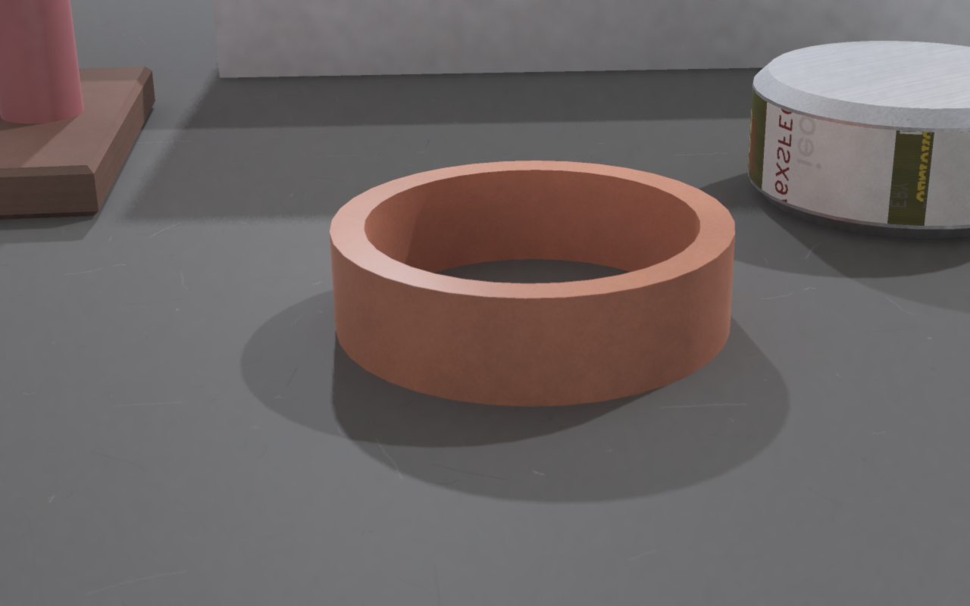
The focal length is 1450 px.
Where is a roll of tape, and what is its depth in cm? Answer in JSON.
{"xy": [533, 320], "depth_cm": 29.0}
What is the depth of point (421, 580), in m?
0.239
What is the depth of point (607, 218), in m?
0.364
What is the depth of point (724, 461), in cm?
27.5
